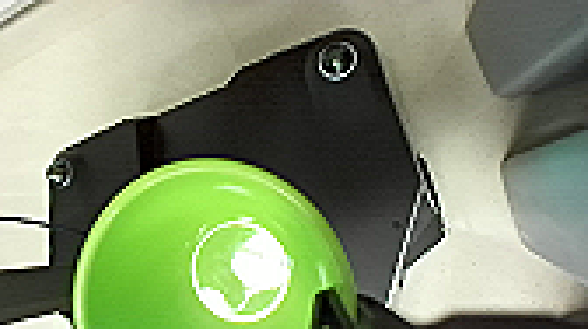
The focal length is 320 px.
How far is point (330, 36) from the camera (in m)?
0.440
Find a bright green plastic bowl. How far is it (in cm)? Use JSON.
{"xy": [211, 253], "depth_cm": 17.8}
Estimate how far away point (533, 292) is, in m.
0.571
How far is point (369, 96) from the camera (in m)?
0.408
